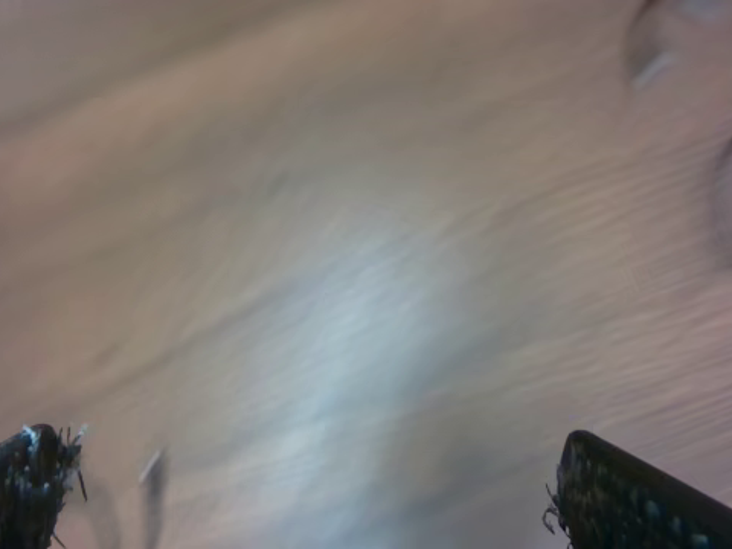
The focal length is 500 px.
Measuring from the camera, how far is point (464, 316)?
40.0 centimetres

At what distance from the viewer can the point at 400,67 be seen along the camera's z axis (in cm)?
45.3

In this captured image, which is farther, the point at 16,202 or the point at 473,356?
the point at 16,202

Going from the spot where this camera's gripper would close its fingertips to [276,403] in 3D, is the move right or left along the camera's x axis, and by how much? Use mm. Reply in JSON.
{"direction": "left", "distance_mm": 63}

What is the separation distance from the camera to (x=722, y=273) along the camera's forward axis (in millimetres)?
400

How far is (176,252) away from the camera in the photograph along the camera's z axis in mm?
422

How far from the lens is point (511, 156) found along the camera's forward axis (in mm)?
429

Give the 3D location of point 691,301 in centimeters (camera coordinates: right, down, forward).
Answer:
(24.5, 2.0, 39.6)

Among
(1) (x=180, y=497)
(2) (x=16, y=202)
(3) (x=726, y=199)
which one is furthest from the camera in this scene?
(2) (x=16, y=202)

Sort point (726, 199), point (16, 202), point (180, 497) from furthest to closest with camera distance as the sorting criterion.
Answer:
point (16, 202) > point (726, 199) > point (180, 497)

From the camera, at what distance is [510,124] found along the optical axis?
0.435m

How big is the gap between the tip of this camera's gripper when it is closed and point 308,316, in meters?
0.313

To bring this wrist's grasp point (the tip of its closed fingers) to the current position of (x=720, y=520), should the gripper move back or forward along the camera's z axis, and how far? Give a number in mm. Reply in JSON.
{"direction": "back", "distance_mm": 29}

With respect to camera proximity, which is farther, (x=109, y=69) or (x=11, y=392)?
(x=109, y=69)

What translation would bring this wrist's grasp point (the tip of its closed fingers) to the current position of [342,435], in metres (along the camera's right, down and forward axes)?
(-0.010, 0.090, 0.288)

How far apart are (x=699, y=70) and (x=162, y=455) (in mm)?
547

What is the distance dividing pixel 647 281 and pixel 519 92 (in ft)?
0.619

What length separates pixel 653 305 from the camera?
396 mm

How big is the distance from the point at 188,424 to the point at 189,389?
28 mm

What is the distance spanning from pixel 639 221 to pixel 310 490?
33.3 centimetres

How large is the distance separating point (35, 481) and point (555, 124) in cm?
44.7

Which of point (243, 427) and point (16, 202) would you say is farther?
point (16, 202)

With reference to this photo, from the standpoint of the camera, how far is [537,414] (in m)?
0.382

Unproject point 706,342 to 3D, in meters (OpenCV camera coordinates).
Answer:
(0.251, 0.050, 0.389)

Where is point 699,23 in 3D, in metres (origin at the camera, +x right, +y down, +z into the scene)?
(0.285, -0.216, 0.450)

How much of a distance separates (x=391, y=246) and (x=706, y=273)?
0.789 feet

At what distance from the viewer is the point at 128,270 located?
42.0 cm
